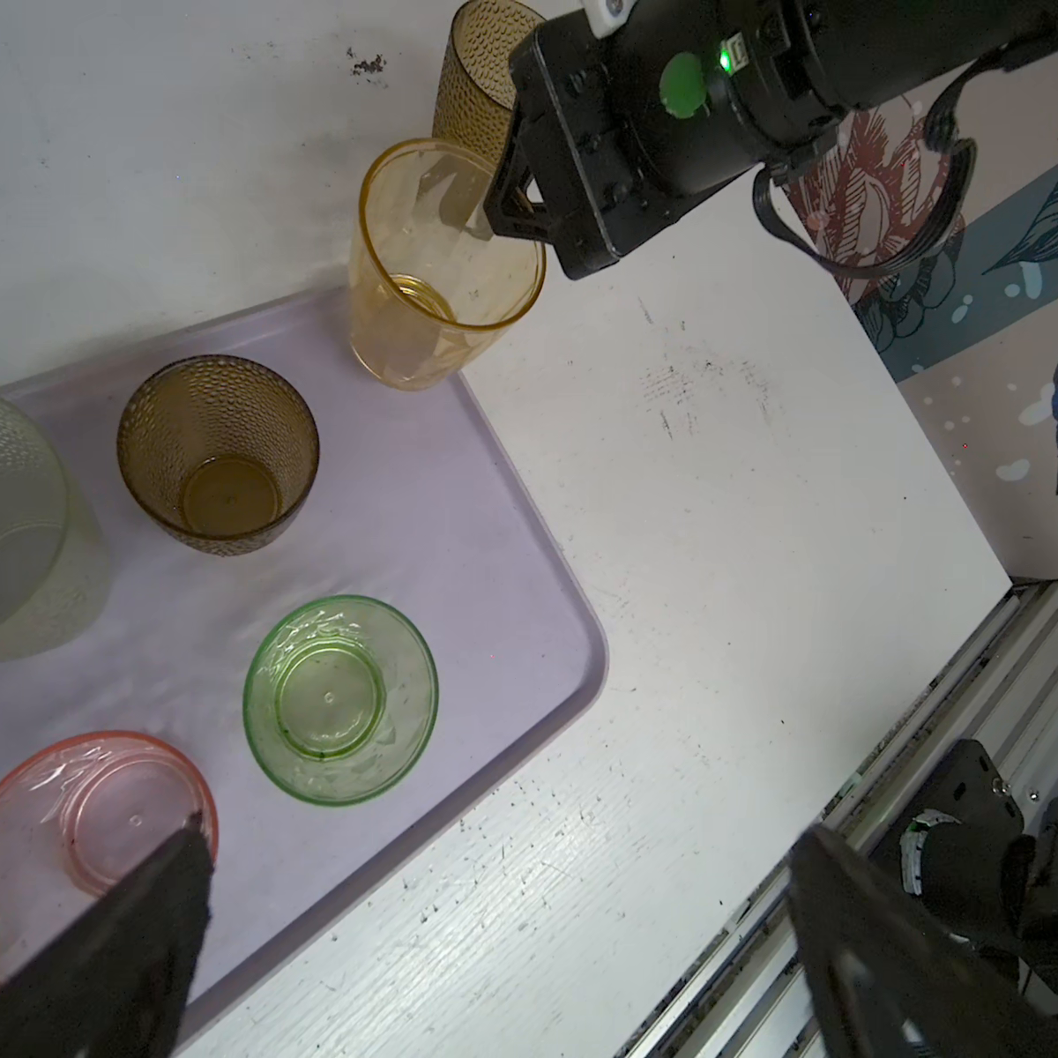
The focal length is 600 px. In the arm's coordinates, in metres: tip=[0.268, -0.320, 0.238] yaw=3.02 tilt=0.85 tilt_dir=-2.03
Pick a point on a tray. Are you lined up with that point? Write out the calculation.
Tray: at (480, 567)
Where the gripper would land if it went straight down: (332, 773)
Offset right in the image ≈ 0.076 m
Offset up in the image ≈ 0.102 m
Image right, in the arm's axes = (cos(yaw), sin(yaw)) = (cos(3.02), sin(3.02)) = (-0.993, 0.121)
Image up, in the arm's axes = (-sin(yaw), cos(yaw)) = (-0.121, -0.993)
Move = offset right * image right + offset up * image up = 0.076 * (-0.993, 0.121) + 0.102 * (-0.121, -0.993) = (-0.088, -0.092) m
New position = tip + move = (0.268, -0.320) + (-0.088, -0.092) = (0.180, -0.412) m
Length of the move = sqrt((-0.088)^2 + (-0.092)^2) = 0.127 m
Lined up (within 0.02 m)? 0.127 >= 0.02, so no
